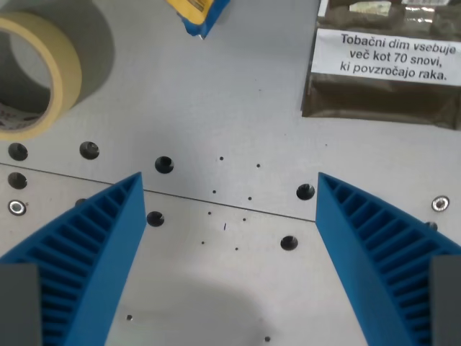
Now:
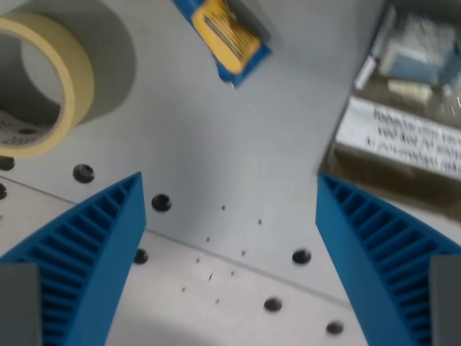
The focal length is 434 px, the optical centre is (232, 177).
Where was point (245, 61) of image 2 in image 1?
[206, 10]
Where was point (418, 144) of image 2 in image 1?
[391, 59]
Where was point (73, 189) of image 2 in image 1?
[83, 166]
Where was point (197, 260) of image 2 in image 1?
[209, 213]
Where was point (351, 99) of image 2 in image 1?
[318, 28]
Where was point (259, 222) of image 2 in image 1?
[258, 166]
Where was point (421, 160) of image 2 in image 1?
[398, 73]
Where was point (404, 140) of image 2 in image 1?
[377, 57]
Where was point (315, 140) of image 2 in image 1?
[293, 76]
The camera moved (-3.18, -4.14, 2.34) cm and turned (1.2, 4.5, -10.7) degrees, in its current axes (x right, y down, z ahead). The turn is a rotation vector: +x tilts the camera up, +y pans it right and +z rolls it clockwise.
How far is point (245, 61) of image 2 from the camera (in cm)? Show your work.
Match in image 1: (206, 10)
Lens distortion: small
Without the rotation = (206, 10) rotated by (-1.2, -4.5, 10.7) degrees = (203, 14)
Parallax in y = 14 - 61 = -47 px
Pixels from centre = 14 - 177 = -163 px
Depth = (focal length × move down - pixels from centre × move ahead) / parallax = (434 × (-4.14) - (-163) × 2.34) / (-47) = (-1796.76 - (-381.42)) / (-47) = -1415.34 / (-47) = 30.1 cm
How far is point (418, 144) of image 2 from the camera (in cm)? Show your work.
Match in image 1: (391, 59)
Lens distortion: small
Without the rotation = (391, 59) rotated by (-1.2, -4.5, 10.7) degrees = (370, 99)
Parallax in x = 370 - 418 = -48 px
Pixels from centre = 370 - 232 = 138 px
Depth = (focal length × move right - pixels from centre × move ahead) / parallax = (434 × (-3.18) - 138 × 2.34) / (-48) = (-1380.12 - 322.92) / (-48) = -1703.04 / (-48) = 35.5 cm
